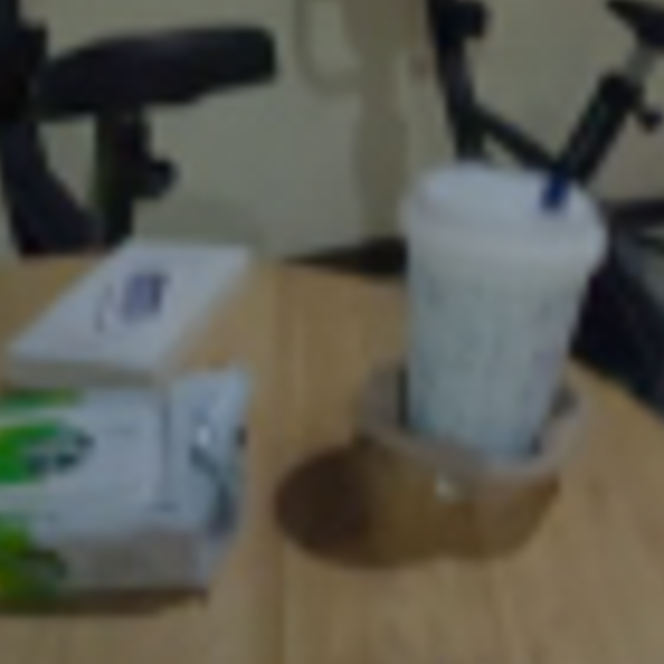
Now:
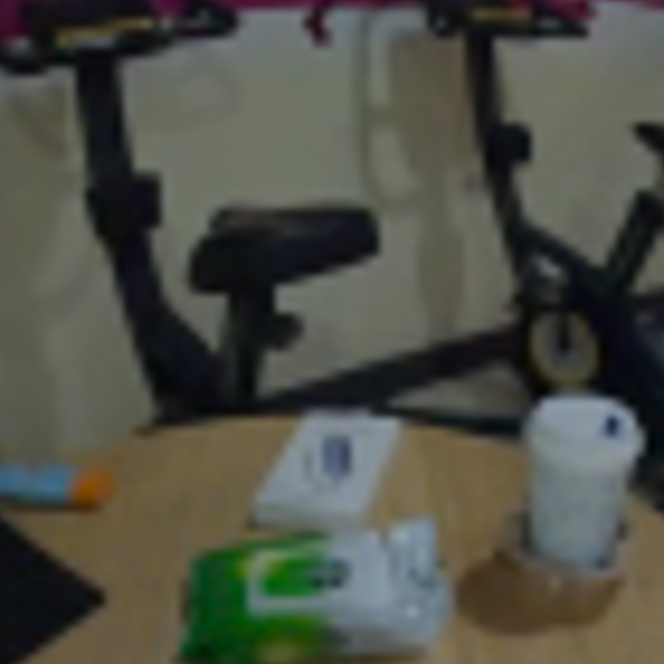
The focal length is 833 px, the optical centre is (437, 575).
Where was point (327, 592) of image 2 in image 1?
[49, 481]
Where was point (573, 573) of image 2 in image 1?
[477, 468]
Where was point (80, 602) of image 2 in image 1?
out of view
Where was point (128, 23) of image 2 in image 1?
out of view
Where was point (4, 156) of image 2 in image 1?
out of view
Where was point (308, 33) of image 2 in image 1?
out of view
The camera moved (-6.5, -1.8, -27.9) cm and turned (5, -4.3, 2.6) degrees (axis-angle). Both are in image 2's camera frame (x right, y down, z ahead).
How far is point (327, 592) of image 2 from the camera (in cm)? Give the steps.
Same point in image 1: (49, 481)
Lens distortion: too large to triangulate
Depth by eye ≈ 63.4 cm
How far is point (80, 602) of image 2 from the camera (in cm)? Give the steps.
Same point in image 1: out of view, so can't triangulate
Depth by eye ≈ 67.2 cm
